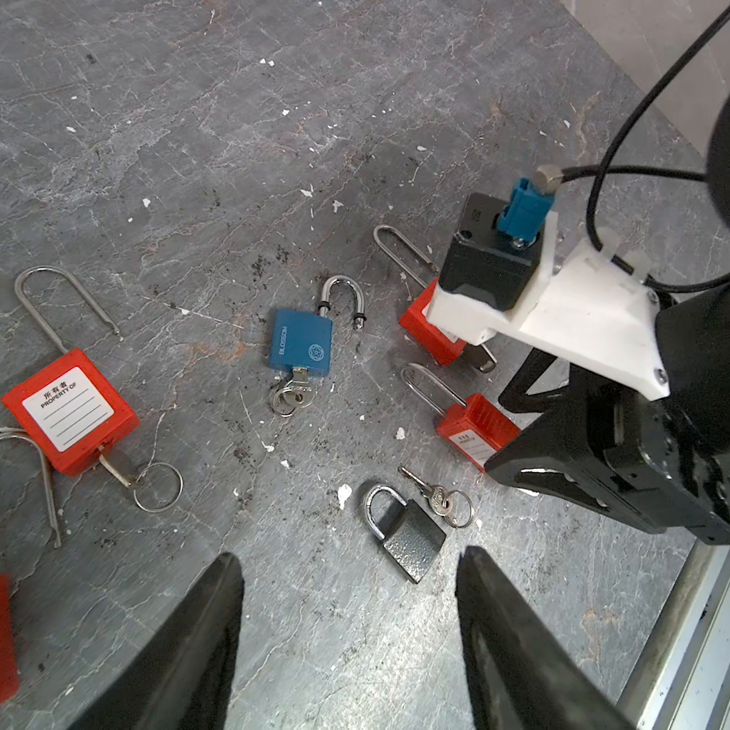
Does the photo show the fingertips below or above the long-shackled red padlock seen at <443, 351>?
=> below
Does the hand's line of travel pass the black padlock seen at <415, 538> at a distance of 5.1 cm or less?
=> no
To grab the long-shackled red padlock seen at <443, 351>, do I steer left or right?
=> right
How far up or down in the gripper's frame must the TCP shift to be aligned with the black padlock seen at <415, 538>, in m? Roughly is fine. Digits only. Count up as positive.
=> -0.11
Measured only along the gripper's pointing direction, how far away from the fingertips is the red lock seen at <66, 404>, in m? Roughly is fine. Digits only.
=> 0.10
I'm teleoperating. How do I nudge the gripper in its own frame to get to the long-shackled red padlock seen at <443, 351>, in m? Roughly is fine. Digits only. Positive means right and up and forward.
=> (0.07, -0.04, 0.19)
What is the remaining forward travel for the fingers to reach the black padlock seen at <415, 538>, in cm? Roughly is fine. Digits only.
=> 10
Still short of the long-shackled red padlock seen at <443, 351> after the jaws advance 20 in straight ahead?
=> no
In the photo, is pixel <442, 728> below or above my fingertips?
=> below
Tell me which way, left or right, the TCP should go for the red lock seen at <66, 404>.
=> left
